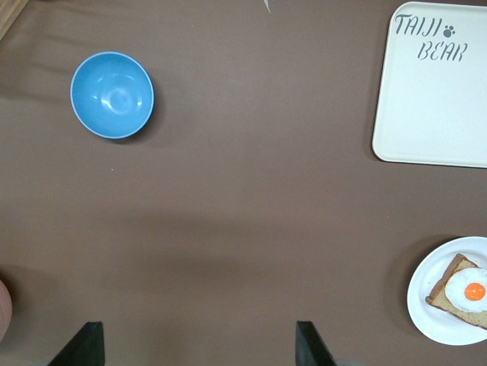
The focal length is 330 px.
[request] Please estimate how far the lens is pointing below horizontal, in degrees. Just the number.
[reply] 82
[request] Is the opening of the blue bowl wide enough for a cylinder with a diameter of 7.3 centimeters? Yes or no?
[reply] yes
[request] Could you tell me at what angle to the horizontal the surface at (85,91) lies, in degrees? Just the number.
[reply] 46
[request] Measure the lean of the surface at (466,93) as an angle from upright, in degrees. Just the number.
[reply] 89
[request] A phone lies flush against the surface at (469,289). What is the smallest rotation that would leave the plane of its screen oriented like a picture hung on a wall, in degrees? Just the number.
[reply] 82
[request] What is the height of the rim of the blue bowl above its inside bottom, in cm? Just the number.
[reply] 3.9
